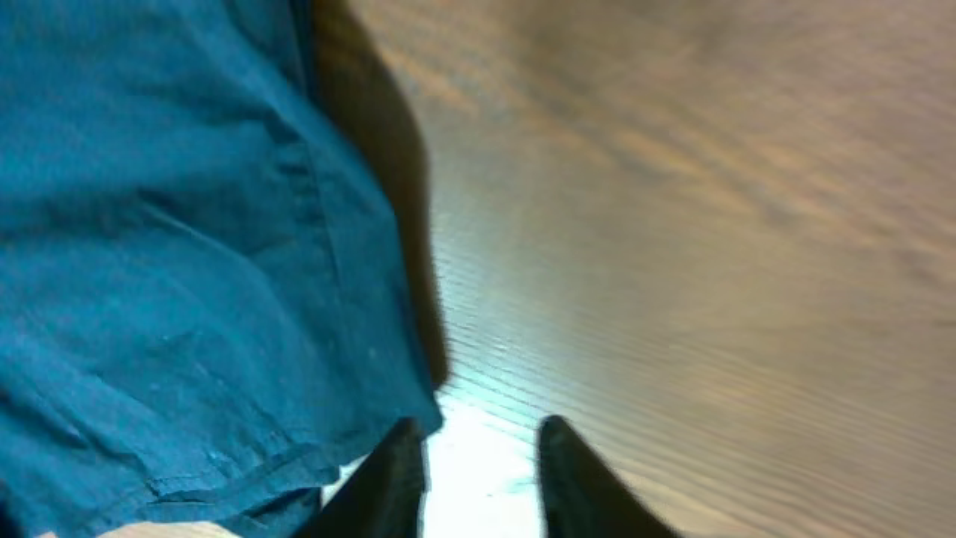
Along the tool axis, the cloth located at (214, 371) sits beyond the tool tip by 14.2 cm.
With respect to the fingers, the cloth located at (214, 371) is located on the left.
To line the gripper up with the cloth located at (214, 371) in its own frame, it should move 14.6 cm to the left and 9.4 cm down.
